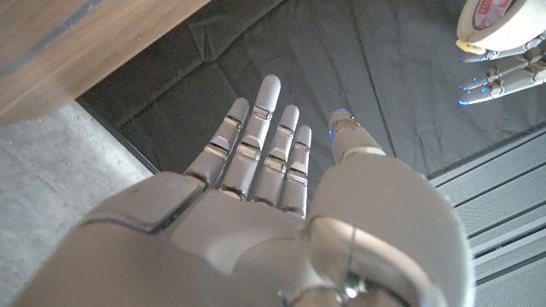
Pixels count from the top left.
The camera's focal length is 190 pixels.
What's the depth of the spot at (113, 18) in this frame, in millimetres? 308 mm.
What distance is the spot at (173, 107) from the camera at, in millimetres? 587 mm.
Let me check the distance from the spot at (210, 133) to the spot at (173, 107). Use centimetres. 12.8 cm.
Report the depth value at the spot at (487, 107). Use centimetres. 66.0 cm.
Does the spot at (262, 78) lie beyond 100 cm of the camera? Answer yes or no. No.
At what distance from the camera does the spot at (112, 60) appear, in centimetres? 44.0 cm.
